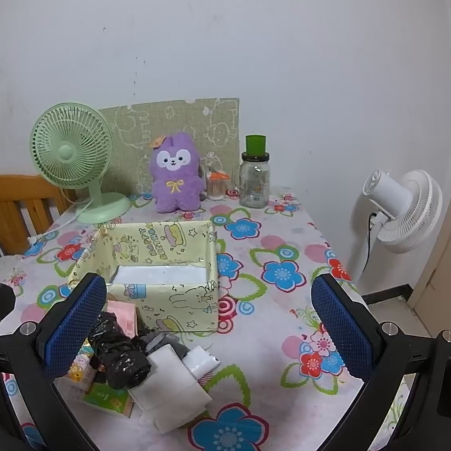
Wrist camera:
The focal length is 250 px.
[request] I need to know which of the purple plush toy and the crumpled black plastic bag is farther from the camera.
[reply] The purple plush toy
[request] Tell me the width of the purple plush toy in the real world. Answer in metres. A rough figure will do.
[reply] 0.13 m
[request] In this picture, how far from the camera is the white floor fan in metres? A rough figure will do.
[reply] 0.59 m
